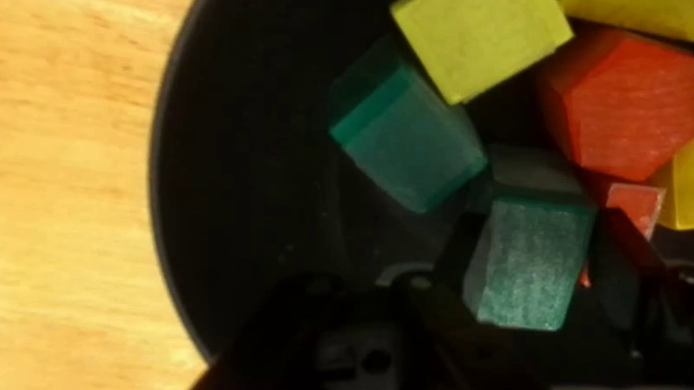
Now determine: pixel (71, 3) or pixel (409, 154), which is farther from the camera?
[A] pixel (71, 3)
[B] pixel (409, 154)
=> A
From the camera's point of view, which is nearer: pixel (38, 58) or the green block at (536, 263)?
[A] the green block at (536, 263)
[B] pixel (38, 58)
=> A
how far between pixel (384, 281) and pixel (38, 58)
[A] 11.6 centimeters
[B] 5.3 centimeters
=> A
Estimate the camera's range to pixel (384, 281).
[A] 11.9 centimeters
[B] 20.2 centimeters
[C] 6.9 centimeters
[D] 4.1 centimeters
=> B
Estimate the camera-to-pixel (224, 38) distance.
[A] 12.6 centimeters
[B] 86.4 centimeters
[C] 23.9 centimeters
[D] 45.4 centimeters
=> A
